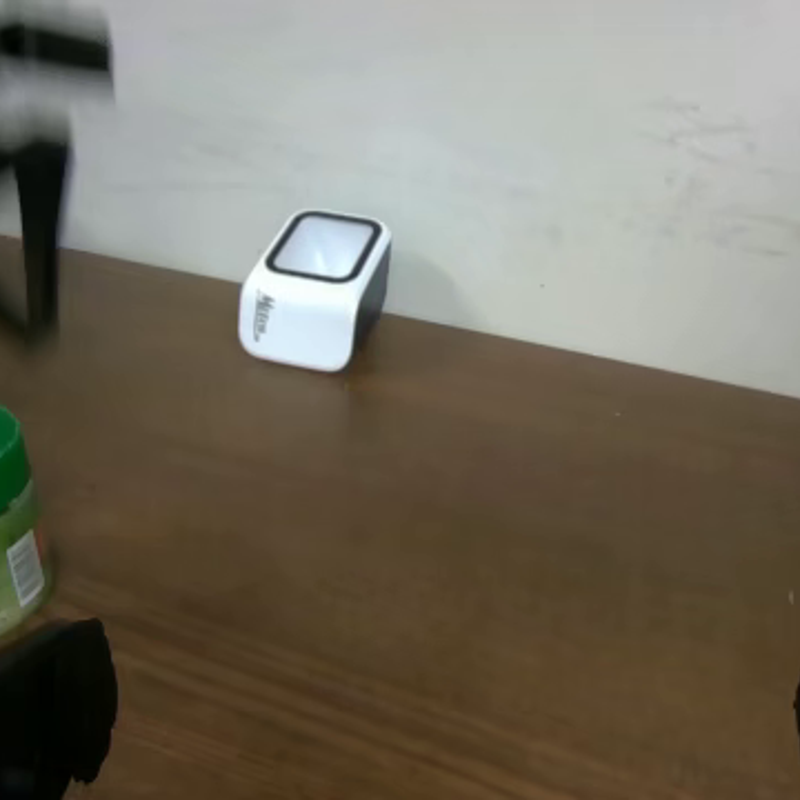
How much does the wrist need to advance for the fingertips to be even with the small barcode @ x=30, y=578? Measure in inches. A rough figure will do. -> 7
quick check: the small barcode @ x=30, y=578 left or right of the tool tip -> left
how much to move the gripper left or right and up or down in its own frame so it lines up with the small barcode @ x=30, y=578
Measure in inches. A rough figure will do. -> 7 left, then 5 down
